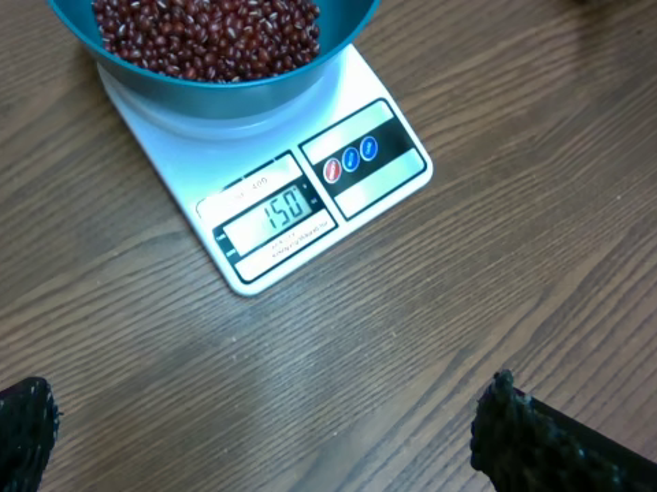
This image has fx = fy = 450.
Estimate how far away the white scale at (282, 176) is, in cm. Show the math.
True span ≈ 15.0 cm
Edge pixels: (168, 188), (365, 64)
Span in the image = √((365 − 168)² + (188 − 64)²) = 233 px
Depth = focal length × true span ÷ span in the image = 450 × 15.0 ÷ 233 = 29.0 cm
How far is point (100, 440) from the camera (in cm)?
24.3
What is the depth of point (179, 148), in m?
0.262
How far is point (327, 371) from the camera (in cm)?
26.4
